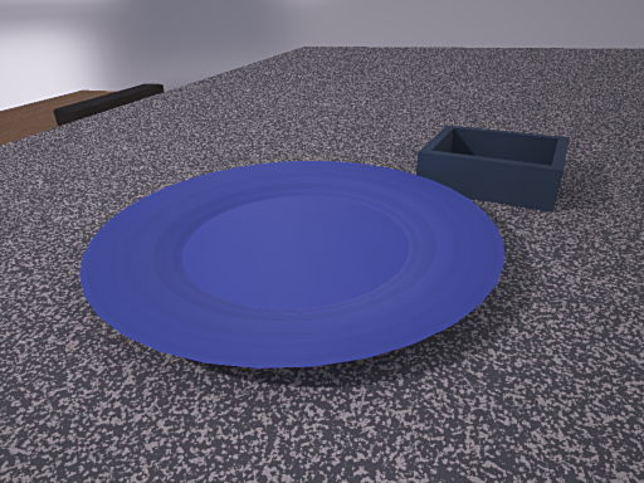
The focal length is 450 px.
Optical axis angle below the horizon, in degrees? Approximately 29 degrees.
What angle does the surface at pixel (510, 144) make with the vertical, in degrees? Approximately 0 degrees.
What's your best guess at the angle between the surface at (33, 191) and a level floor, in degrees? Approximately 0 degrees.
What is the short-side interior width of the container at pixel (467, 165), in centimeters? Approximately 8 cm.
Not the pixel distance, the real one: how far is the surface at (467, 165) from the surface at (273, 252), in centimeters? Approximately 17 cm.
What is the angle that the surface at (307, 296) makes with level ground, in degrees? Approximately 0 degrees.
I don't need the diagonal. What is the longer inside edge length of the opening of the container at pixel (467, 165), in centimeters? Approximately 9 cm.
